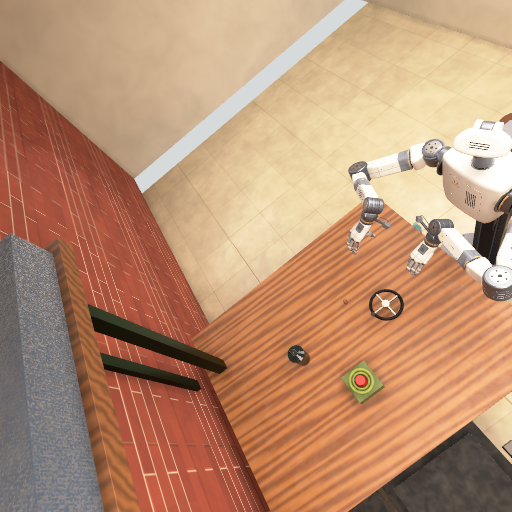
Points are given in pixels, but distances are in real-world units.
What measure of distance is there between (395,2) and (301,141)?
6.216ft

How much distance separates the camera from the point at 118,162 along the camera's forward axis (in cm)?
441.9

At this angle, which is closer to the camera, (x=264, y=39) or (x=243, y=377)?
(x=243, y=377)

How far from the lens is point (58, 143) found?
9.975ft

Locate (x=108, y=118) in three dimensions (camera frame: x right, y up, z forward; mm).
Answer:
(-1671, 1558, 4025)

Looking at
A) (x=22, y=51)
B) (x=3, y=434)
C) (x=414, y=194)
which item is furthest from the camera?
(x=22, y=51)

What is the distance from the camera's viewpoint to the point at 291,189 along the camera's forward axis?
11.310ft

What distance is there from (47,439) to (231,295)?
2.525 meters

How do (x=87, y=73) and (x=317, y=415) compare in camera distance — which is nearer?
(x=317, y=415)

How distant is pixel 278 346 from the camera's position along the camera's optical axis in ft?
6.565

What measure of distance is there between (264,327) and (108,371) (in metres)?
0.889

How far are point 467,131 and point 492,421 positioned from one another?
1.713 metres

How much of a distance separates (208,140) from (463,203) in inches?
133.69

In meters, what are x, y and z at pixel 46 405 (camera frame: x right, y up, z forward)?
(-0.429, -0.306, 0.727)

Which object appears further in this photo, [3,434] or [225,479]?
[225,479]

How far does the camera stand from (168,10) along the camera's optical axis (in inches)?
142.61

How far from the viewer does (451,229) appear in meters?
1.387

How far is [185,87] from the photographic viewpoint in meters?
4.211

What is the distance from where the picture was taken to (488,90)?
3.010 meters

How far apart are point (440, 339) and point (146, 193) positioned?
146.41 inches

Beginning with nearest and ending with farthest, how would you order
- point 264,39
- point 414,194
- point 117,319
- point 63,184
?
point 117,319 < point 63,184 < point 414,194 < point 264,39

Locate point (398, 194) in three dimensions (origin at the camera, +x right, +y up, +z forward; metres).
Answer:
(1.177, 0.508, 2.936)

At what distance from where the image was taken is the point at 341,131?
350.5 centimetres
